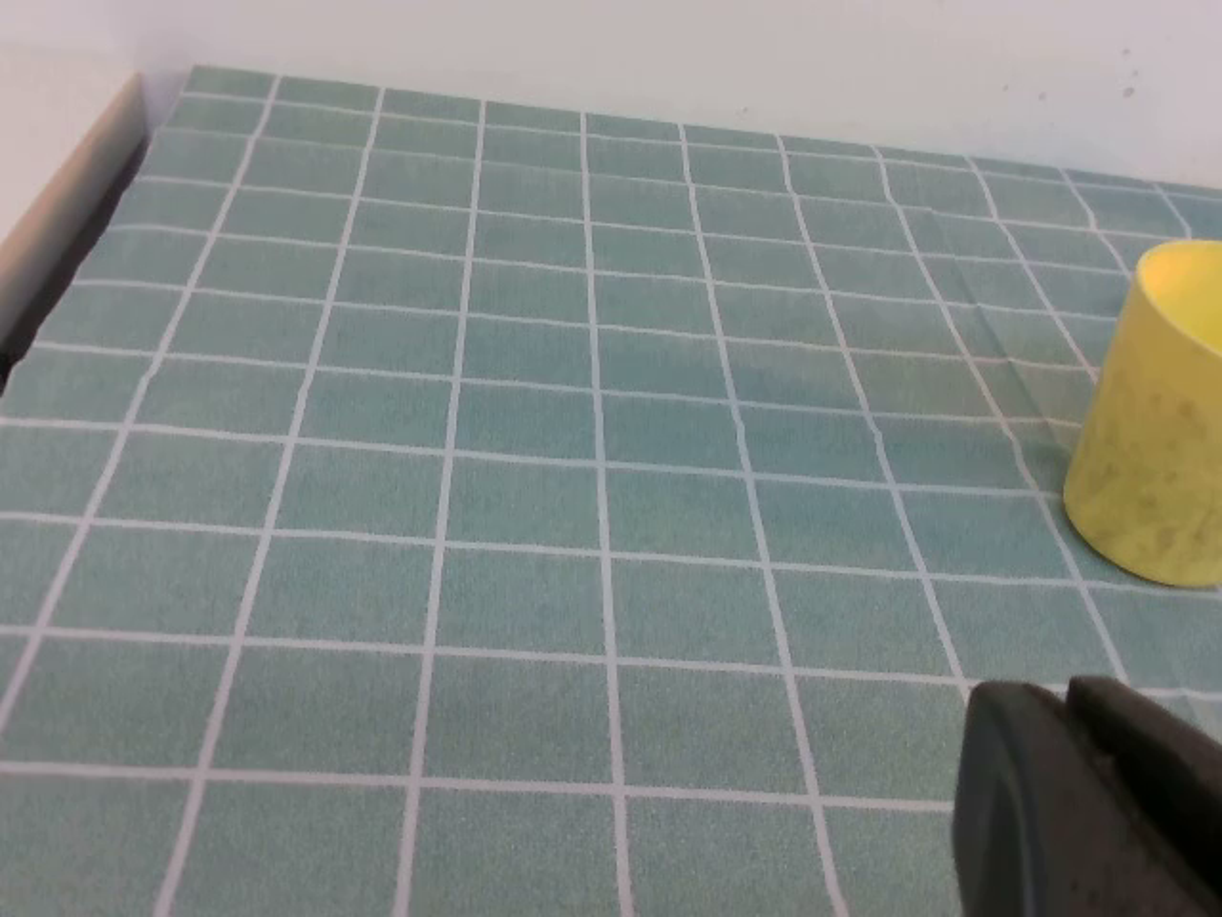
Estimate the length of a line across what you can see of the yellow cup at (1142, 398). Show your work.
True size ≈ 9.7 cm
Edges: (1142, 255), (1142, 577)
Apparent size = 577 - 255 = 322 px
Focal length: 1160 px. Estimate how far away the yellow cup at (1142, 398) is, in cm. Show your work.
Distance from the camera = focal length · true size / apparent size = 1160 · 9.7 / 322 = 34.9 cm
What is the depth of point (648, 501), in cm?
35.6
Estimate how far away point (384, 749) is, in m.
0.275
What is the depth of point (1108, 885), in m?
0.079
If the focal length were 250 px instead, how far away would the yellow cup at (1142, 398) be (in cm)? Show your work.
Distance from the camera = focal length · true size / apparent size = 250 · 9.7 / 322 = 7.5 cm
